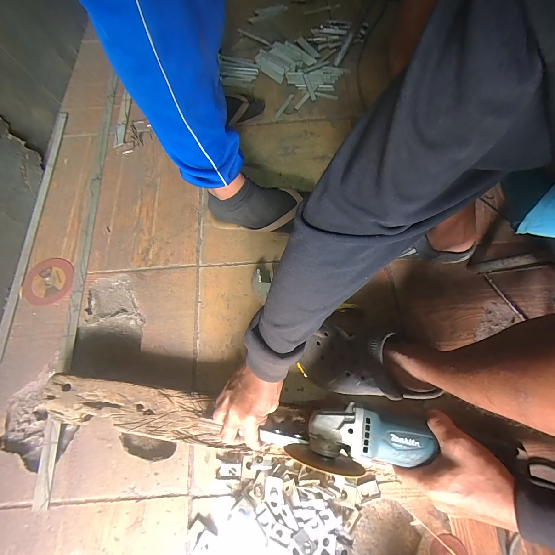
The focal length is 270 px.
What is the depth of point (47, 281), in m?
0.561
